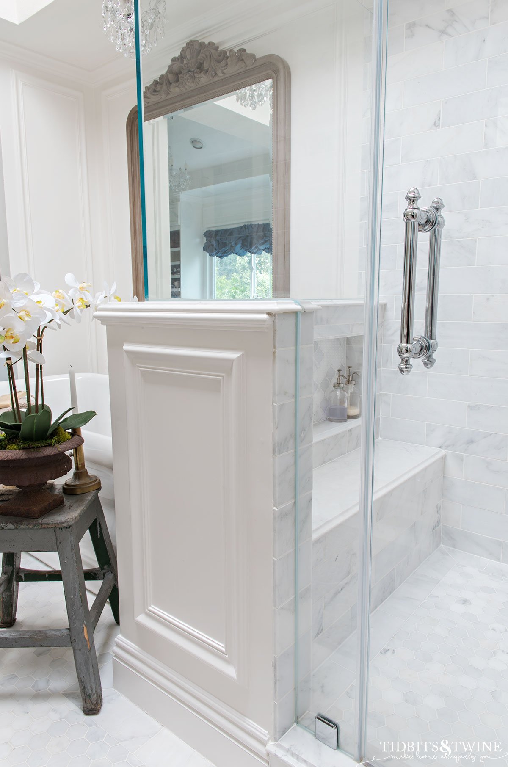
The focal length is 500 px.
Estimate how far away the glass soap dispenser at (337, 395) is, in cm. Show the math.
Opposite edges: (338, 369), (337, 422)
Physical span ≈ 10.4 cm
Span in pixels = √((338 - 337)² + (422 - 369)²) = 53 px
Depth = focal length · physical span / span in pixels = 500 · 10.4 / 53 = 98.1 cm
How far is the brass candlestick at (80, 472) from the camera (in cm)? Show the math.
Opposite edges: (73, 429), (88, 492)
Physical span ≈ 18.4 cm
Span in pixels = √((88 - 73)² + (492 - 429)²) = 65 px
Depth = focal length · physical span / span in pixels = 500 · 18.4 / 65 = 141.5 cm
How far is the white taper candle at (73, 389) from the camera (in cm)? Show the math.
Opposite edges: (71, 367), (75, 412)
Physical span ≈ 12.8 cm
Span in pixels = √((75 - 71)² + (412 - 367)²) = 45 px
Depth = focal length · physical span / span in pixels = 500 · 12.8 / 45 = 142.2 cm
